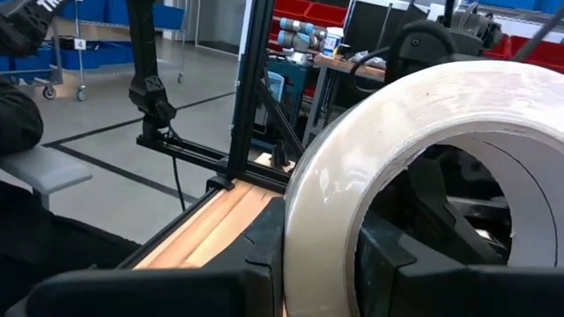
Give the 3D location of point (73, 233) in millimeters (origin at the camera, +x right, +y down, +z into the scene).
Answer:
(-457, 161, 615)

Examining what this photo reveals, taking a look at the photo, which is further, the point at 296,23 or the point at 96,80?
the point at 96,80

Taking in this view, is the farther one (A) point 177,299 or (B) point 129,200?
(B) point 129,200

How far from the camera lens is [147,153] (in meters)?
2.37

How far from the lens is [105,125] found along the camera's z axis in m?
2.67

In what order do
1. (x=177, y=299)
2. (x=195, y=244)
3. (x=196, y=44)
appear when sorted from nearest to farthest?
(x=177, y=299) < (x=195, y=244) < (x=196, y=44)

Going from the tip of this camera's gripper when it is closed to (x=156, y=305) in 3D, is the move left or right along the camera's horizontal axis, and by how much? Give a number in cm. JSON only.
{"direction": "left", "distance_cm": 2.6}

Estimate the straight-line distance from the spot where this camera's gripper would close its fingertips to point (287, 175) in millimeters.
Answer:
591

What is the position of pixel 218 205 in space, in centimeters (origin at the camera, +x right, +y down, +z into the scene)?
(-12.9, 9.1, 56.7)

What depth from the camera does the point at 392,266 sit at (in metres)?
0.06

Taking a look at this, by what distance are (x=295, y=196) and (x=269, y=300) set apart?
0.03 meters

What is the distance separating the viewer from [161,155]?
2385 mm

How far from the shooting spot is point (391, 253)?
65 millimetres

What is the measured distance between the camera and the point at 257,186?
67.0 centimetres

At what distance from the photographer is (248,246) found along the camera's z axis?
6.6cm

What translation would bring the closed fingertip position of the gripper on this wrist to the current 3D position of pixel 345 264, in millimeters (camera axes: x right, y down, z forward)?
(7, 11, -30)

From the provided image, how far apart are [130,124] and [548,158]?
10.436ft

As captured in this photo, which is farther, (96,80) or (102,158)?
(96,80)

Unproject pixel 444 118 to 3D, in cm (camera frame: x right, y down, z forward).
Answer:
(4.5, -1.2, 7.9)

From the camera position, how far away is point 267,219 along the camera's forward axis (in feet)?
0.28

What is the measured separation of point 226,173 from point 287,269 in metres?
0.61

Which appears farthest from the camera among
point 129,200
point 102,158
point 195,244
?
point 102,158

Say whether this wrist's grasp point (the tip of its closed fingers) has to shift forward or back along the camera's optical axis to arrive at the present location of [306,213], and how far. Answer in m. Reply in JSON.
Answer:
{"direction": "back", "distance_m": 0.029}

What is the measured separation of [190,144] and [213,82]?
4.36 meters

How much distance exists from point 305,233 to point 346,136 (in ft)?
0.10

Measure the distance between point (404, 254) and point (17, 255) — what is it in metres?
0.72

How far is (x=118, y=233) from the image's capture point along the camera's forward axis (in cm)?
149.7
